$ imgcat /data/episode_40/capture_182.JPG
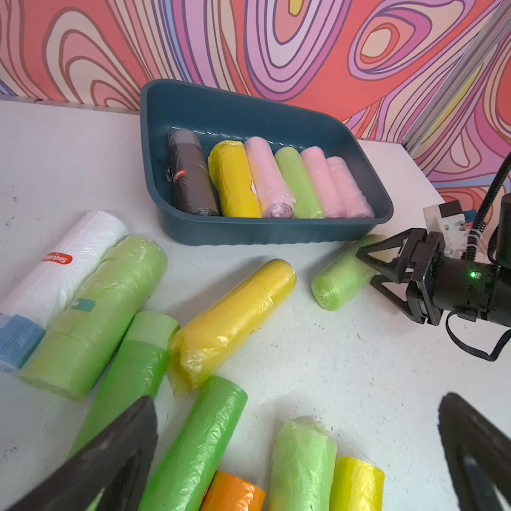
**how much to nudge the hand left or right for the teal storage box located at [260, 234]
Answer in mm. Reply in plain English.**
To be in line with the teal storage box located at [260, 234], the fingertips should slide 42 millimetres to the left.

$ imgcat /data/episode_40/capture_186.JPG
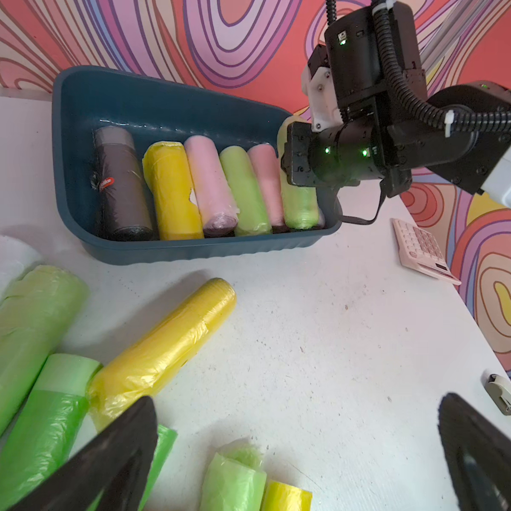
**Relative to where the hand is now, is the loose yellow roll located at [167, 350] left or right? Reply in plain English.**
With the gripper as reference, the loose yellow roll located at [167, 350] sits to the left.

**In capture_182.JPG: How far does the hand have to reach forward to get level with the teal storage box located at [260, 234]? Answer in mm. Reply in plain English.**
In the gripper's forward direction, the gap from the tips to the teal storage box located at [260, 234] measures 261 millimetres.

